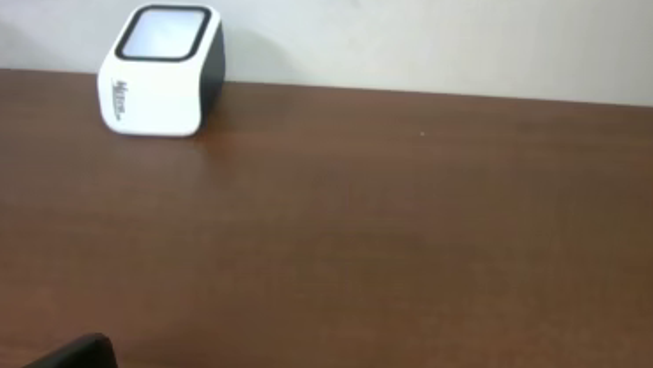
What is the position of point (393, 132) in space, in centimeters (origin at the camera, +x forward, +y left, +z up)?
(53.8, -6.5, 4.9)

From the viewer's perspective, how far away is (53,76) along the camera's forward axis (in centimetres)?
67.4

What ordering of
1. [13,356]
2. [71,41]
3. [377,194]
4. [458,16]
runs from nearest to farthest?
[13,356] → [377,194] → [458,16] → [71,41]

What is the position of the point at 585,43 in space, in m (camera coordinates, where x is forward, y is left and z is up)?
(0.551, -0.265, 0.144)

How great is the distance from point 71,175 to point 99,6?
23.7 cm

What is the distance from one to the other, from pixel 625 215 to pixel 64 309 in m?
0.386

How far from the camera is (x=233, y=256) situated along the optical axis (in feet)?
1.290

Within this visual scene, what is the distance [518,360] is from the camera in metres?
0.306

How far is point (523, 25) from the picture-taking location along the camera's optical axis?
1.821 feet

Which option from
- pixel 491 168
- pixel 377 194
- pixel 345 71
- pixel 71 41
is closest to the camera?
pixel 377 194

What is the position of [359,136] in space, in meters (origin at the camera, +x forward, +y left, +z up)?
(0.532, -0.033, 0.045)

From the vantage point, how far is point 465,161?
489 mm

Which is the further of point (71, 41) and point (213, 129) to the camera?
point (71, 41)

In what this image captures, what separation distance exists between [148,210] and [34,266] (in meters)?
0.082

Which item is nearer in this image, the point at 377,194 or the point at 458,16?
the point at 377,194

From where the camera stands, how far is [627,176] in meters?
0.458

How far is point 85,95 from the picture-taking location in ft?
2.049

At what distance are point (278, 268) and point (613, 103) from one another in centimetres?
41.7

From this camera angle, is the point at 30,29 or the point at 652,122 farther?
the point at 30,29

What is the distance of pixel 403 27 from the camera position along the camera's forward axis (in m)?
0.581

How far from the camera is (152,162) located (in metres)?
0.502

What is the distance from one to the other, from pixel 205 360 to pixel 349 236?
0.429 ft

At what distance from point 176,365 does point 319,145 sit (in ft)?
0.828
